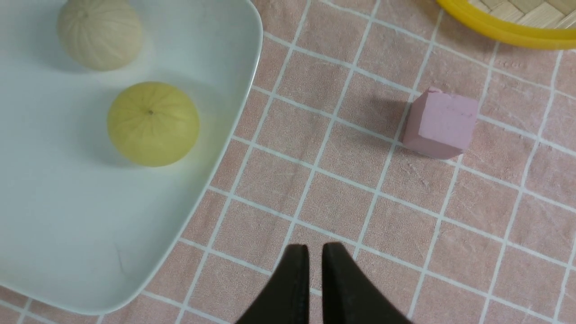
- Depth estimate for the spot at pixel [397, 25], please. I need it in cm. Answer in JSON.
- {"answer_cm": 31.4}
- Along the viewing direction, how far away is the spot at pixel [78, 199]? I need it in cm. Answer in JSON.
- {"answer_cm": 28.1}
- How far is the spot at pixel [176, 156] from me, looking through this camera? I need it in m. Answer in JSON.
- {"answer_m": 0.266}
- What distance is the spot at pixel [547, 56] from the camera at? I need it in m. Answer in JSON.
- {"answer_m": 0.316}
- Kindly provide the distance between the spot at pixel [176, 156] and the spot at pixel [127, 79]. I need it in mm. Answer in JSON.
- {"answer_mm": 77}
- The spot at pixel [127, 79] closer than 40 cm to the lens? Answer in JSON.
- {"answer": true}
